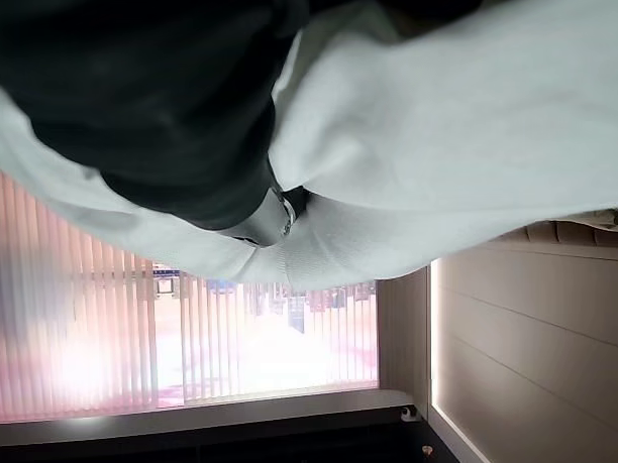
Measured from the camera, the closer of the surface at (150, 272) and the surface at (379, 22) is the surface at (379, 22).
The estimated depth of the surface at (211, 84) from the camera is 8cm.
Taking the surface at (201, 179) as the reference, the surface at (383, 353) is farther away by 185cm.
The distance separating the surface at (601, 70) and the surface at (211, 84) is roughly 9cm.
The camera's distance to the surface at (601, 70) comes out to 8cm.
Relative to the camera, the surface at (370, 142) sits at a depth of 9cm.
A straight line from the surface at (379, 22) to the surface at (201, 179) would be 6cm long.
